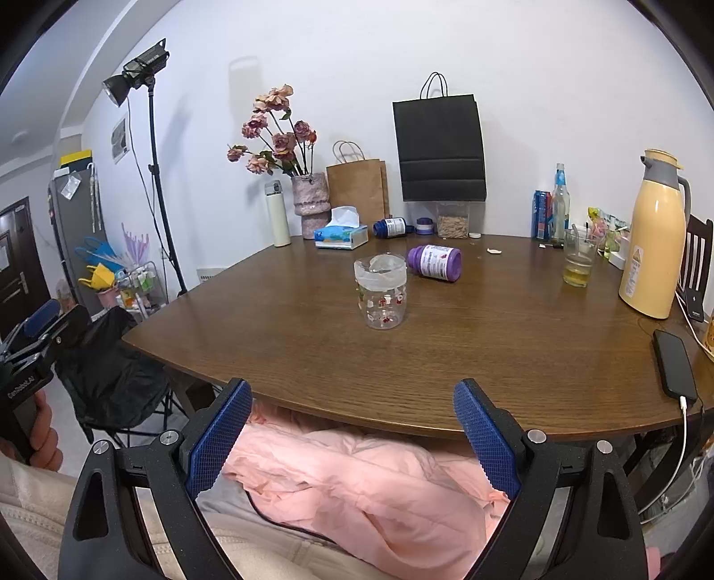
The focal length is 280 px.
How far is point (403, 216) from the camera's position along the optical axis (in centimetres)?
92.9

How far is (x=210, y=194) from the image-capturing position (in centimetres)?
117.6

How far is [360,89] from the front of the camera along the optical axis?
2.457 ft

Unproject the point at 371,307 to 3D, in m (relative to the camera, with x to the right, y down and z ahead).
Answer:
(0.024, 0.007, 0.374)

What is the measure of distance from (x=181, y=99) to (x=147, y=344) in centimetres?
142.5

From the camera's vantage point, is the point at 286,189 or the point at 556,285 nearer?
the point at 556,285

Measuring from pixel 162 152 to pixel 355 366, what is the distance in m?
1.73

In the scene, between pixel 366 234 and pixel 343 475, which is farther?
pixel 366 234

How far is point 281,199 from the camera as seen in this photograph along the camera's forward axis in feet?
2.89

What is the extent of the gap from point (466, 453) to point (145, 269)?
6.852 feet

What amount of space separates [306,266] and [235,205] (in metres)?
0.74

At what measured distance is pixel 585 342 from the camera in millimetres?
281

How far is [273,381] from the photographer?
30.8 centimetres

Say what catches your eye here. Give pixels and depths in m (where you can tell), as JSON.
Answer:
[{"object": "brown table", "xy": [446, 357], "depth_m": 0.314}, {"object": "purple bottle", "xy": [435, 263], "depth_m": 0.492}, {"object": "clear plastic cup", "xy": [381, 292]}, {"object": "phone", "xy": [674, 364]}, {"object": "tissue box", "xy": [341, 234], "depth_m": 0.770}, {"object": "yellow thermos", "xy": [653, 236]}]

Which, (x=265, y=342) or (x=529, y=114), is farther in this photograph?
(x=529, y=114)

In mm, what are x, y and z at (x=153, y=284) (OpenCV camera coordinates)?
(-1426, -124, 1579)

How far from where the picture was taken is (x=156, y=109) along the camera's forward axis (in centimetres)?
104.1

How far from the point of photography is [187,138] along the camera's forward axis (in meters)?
1.07
